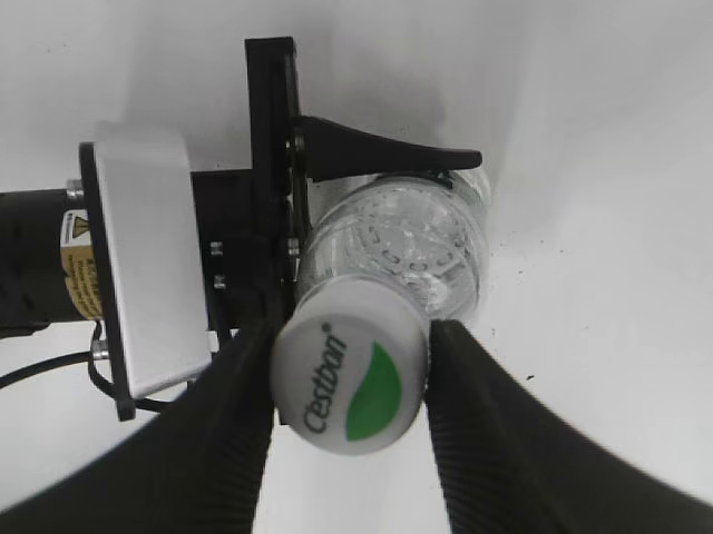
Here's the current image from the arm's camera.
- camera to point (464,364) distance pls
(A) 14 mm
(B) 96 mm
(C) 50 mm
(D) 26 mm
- B
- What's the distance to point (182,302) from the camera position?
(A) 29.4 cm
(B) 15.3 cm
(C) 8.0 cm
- B
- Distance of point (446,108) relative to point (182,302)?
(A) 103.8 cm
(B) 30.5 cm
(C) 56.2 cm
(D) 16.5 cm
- D
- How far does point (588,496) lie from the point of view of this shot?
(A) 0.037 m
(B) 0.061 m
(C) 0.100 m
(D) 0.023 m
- B
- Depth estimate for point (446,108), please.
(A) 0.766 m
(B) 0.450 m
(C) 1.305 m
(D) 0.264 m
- D
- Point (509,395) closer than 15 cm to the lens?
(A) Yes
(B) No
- A
